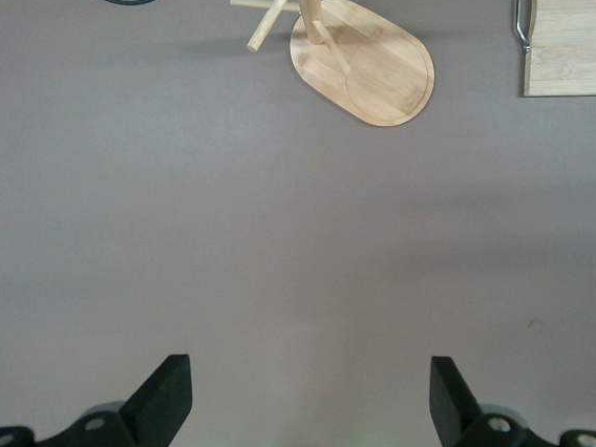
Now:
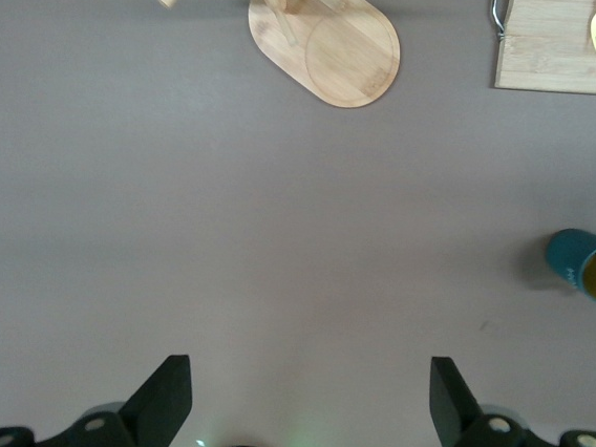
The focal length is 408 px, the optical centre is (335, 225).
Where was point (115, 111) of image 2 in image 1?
[168, 147]
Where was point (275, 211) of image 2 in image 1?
[324, 229]
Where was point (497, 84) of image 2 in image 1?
[526, 93]
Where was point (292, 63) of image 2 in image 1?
[333, 89]
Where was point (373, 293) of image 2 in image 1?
[422, 300]
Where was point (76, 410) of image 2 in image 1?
hidden
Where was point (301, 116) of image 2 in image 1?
[344, 138]
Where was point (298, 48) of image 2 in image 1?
[338, 75]
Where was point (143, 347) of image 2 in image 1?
[202, 372]
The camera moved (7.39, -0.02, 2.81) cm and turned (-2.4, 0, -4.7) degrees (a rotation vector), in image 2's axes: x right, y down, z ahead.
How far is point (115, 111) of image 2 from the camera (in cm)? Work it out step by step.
In image 1: (168, 147)
Lens distortion: small
Without the rotation = (168, 147) rotated by (2.4, 0, 4.7) degrees = (174, 116)
Parallax in x = 174 - 115 = 59 px
Pixels from centre = 174 - 335 = -161 px
Depth = (focal length * move right - pixels from centre * move ahead) / parallax = (408 * 7.39 - (-161) * 2.81) / 59 = (3015.12 - (-452.41)) / 59 = 3467.53 / 59 = 58.8 cm
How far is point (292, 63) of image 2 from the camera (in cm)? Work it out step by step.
In image 1: (333, 89)
Lens distortion: small
Without the rotation = (333, 89) rotated by (2.4, 0, 4.7) degrees = (345, 70)
Parallax in x = 345 - 292 = 53 px
Pixels from centre = 345 - 335 = 10 px
Depth = (focal length * move right - pixels from centre * move ahead) / parallax = (408 * 7.39 - 10 * 2.81) / 53 = (3015.12 - 28.1) / 53 = 2987.02 / 53 = 56.4 cm
